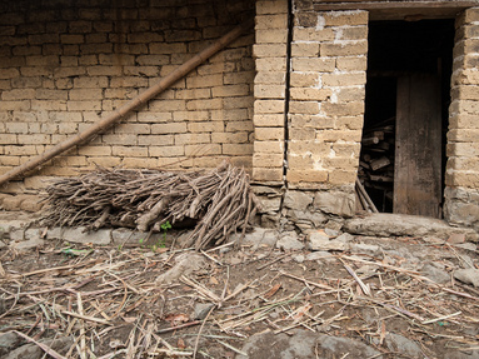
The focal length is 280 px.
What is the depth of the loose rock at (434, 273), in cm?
236.5
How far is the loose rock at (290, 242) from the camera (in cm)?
280.7
